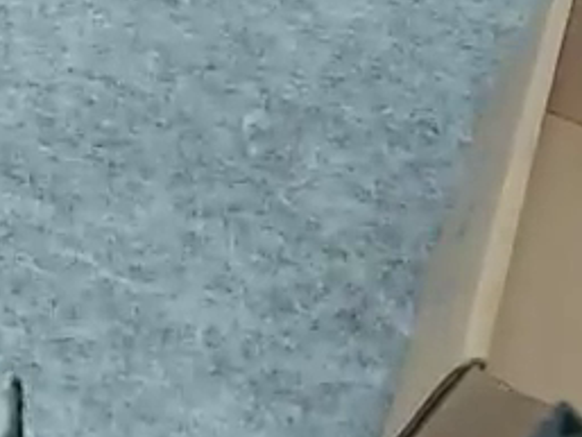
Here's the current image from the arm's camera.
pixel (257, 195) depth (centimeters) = 33.6
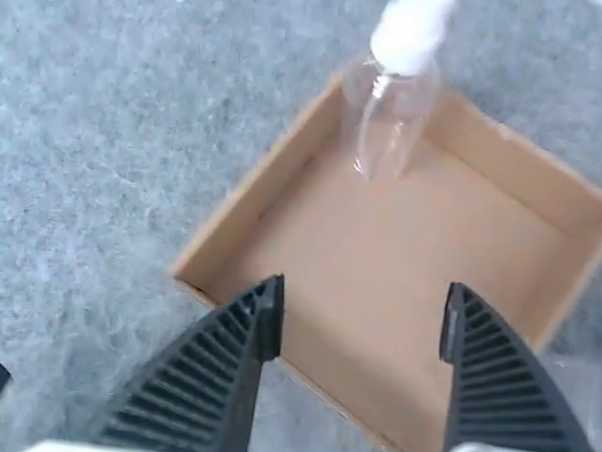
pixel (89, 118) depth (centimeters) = 37.3
